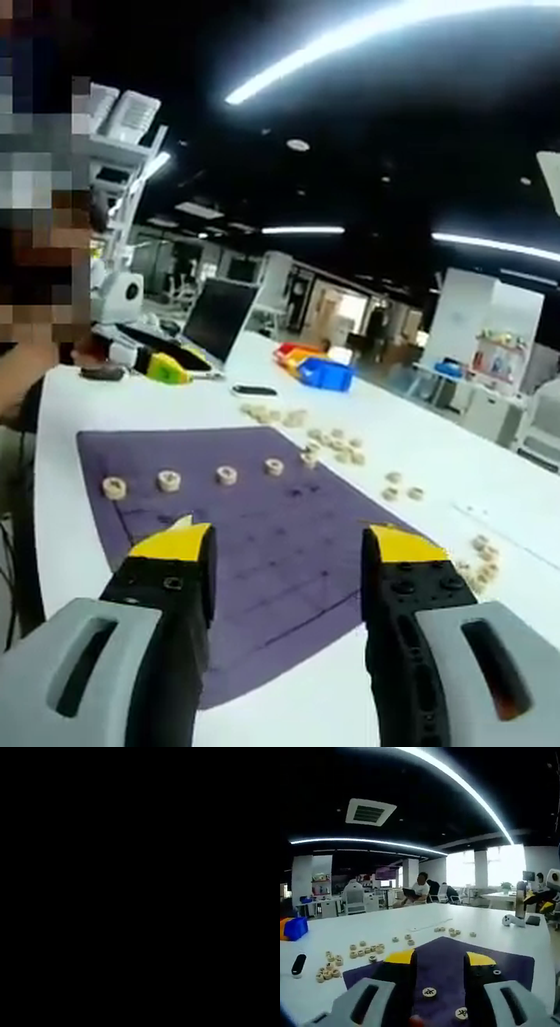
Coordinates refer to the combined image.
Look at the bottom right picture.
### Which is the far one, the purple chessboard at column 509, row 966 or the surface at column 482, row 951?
Farther: the surface at column 482, row 951

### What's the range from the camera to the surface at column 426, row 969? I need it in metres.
0.261 m, roughly.

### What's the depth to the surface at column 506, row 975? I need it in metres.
Close to 0.172 m.

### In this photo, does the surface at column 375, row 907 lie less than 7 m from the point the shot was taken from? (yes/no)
Yes

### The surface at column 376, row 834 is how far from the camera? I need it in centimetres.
I'd estimate 348.5 cm.

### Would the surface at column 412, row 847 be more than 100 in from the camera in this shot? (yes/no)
Yes

